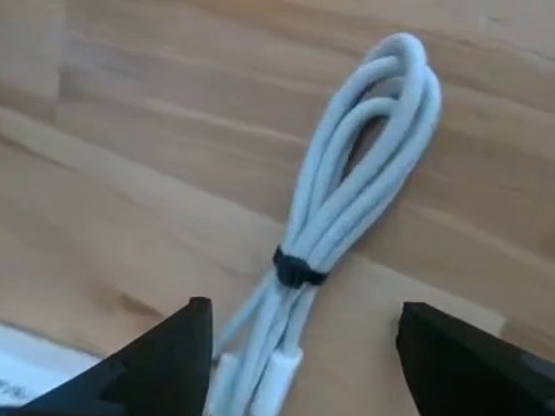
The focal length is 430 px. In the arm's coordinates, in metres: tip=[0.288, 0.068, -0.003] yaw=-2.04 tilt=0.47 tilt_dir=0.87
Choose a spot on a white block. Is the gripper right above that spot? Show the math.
White block: at (7, 364)
Going straight down, the gripper lands at: (312, 314)
Gap right in the picture ≈ -0.110 m
Gap up in the picture ≈ -0.035 m
Picture right, in the arm's axes = (cos(yaw), sin(yaw)) = (cos(-2.04), sin(-2.04)) = (-0.452, -0.892)
Picture up, in the arm's axes = (-sin(yaw), cos(yaw)) = (0.892, -0.452)
Move = gap right × picture right + gap up × picture up = -0.110 × (-0.452, -0.892) + (-0.035) × (0.892, -0.452) = (0.018, 0.114) m
New position = tip + move = (0.288, 0.068) + (0.018, 0.114) = (0.306, 0.182) m
Distance to move = √(0.018² + 0.114²) = 0.115 m
Lined up (within 0.02 m)? 0.115 ≥ 0.02, so no
